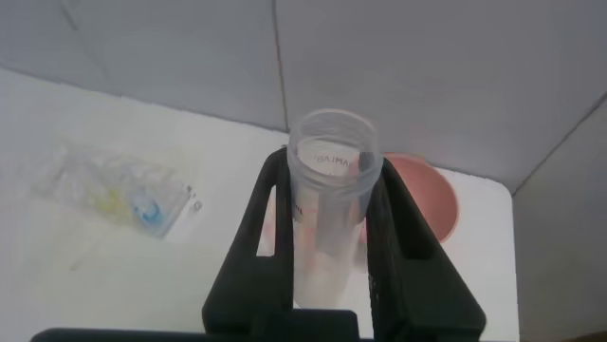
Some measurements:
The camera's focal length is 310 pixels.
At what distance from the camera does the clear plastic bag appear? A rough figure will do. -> Roughly 52 centimetres from the viewpoint.
